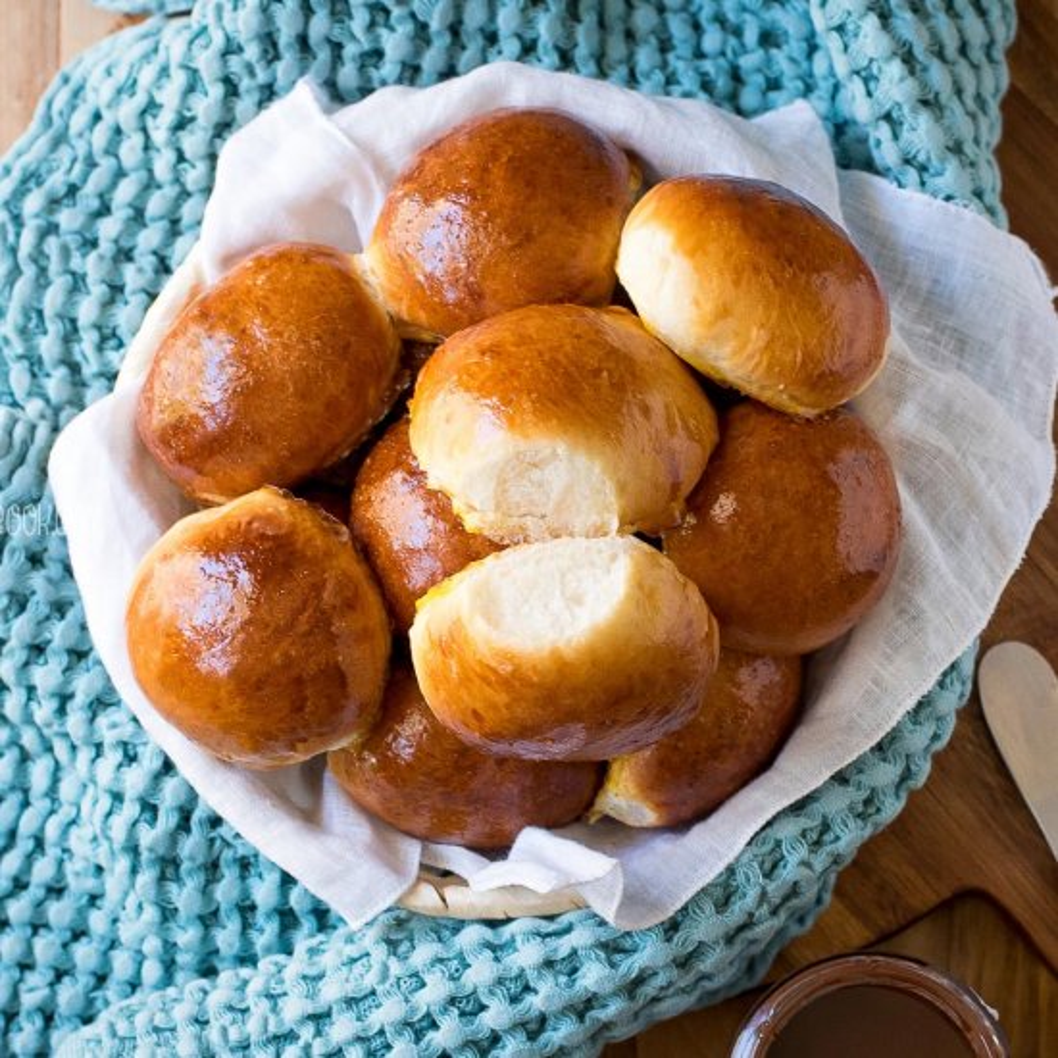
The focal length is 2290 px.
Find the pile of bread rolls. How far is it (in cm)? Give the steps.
Pixel: (520, 491)
Edge pixels: (139, 676), (883, 312)
Size in the image = √((883 - 139)² + (676 - 312)²) = 828 px
Physical size ≈ 24.5 cm
Distance from the camera = focal length · physical size / size in the image = 2290 · 24.5 / 828 = 67.8 cm
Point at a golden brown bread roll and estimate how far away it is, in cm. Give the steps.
Pixel: (564, 649)
Edge pixels: (414, 660), (714, 637)
Size in the image = √((714 - 414)² + (660 - 637)²) = 301 px
Physical size ≈ 8.3 cm
Distance from the camera = focal length · physical size / size in the image = 2290 · 8.3 / 301 = 63.1 cm
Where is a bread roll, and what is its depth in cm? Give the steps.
Pixel: (560, 426)
Edge pixels: (414, 414), (714, 437)
Size in the image = √((714 - 414)² + (437 - 414)²) = 301 px
Physical size ≈ 8.5 cm
Distance from the camera = focal length · physical size / size in the image = 2290 · 8.5 / 301 = 64.7 cm
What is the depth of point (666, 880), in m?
0.712
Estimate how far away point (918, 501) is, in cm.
72.8
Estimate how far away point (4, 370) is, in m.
0.819
